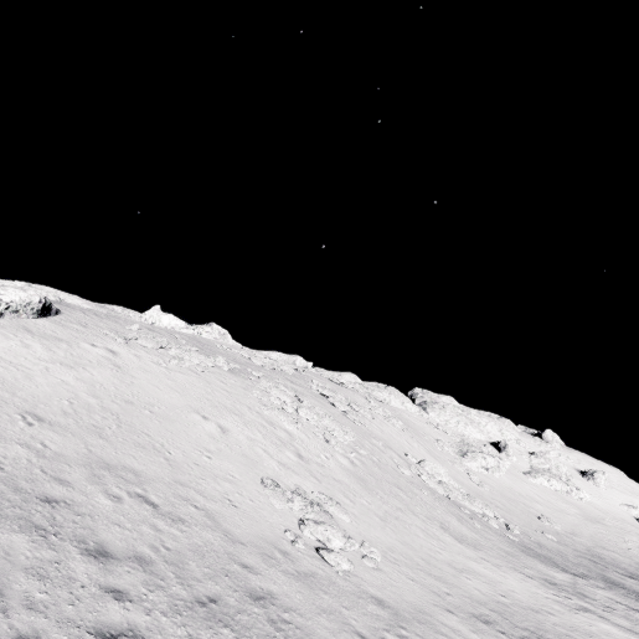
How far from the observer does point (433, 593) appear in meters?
15.2

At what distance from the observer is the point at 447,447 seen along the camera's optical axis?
52.2 metres

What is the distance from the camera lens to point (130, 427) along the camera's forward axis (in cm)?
1581

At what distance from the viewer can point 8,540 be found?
7.67 meters

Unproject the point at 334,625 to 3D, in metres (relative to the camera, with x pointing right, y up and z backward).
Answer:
(0.36, -8.22, -10.41)

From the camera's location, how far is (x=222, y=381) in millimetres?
26999

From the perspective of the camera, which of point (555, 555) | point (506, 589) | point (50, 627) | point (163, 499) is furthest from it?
point (555, 555)

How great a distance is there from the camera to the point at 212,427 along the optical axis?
19.7 m

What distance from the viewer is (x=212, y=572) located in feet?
33.0

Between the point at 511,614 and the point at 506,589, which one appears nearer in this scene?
the point at 511,614

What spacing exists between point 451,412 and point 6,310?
223ft

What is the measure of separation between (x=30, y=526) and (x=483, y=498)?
1565 inches

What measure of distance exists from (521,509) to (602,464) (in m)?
50.8

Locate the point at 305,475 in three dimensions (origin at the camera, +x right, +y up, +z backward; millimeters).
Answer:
(-767, -8005, -19843)

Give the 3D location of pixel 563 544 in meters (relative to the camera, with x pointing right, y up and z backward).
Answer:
(22.41, -21.01, -38.09)

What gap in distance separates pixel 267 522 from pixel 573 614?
16.3 meters

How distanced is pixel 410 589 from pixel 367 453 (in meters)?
13.4

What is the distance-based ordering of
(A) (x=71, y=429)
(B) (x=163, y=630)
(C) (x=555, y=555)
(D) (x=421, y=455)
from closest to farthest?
1. (B) (x=163, y=630)
2. (A) (x=71, y=429)
3. (C) (x=555, y=555)
4. (D) (x=421, y=455)

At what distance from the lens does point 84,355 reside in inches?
825

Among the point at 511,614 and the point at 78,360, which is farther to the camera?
the point at 78,360

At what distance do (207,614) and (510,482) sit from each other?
54.7 m

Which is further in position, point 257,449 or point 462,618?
point 257,449

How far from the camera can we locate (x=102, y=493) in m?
11.0
